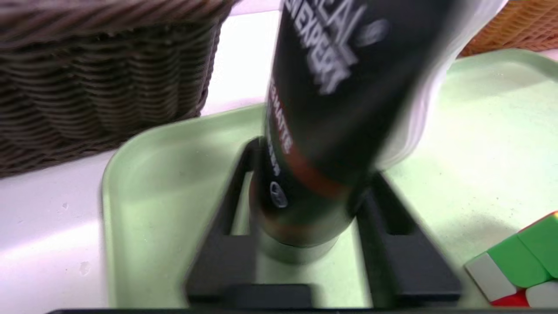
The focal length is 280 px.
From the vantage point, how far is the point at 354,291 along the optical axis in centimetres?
13.1

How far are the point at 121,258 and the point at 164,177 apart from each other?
0.049m

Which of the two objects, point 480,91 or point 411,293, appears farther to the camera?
point 480,91

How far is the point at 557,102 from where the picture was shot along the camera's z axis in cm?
23.5

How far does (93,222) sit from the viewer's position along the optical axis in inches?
5.75

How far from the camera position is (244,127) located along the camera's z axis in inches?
7.54

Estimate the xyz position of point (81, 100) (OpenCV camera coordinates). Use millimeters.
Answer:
(-91, -25, 130)

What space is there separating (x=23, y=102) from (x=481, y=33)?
334 mm

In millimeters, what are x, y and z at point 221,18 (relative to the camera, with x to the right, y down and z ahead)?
(-23, -58, 119)

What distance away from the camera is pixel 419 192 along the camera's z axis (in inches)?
6.68

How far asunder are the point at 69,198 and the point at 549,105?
35.8cm

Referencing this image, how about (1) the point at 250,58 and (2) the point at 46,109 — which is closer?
(2) the point at 46,109

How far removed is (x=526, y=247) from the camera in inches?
4.28

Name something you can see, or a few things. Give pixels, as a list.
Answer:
- black bottle (322, 130)

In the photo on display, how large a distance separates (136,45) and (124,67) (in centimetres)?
1.6

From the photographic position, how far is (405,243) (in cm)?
7.4

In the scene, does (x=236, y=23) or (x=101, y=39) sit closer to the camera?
(x=101, y=39)

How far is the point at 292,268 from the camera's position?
0.135 m
